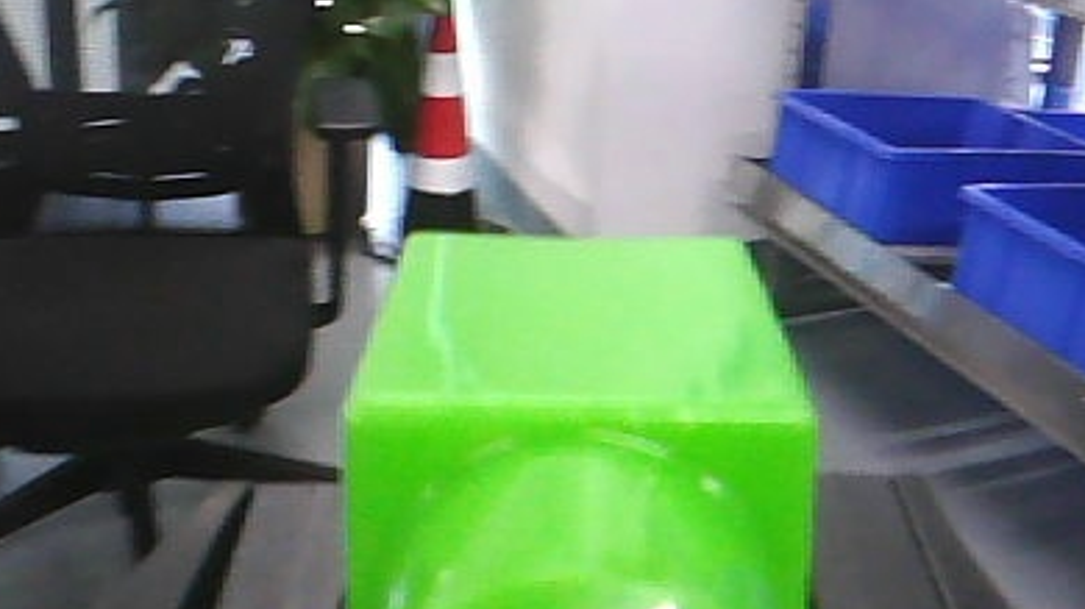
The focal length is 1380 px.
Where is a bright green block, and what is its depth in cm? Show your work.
Pixel: (580, 376)
Endpoints: (347, 570), (809, 574)
Size in the image = sqrt((809 - 347)^2 + (574 - 570)^2) = 462 px
True size: about 2.9 cm
Depth = focal length * true size / size in the image = 1380 * 2.9 / 462 = 8.7 cm
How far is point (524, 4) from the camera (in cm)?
261.8
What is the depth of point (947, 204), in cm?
206.6
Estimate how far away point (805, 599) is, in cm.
8.9
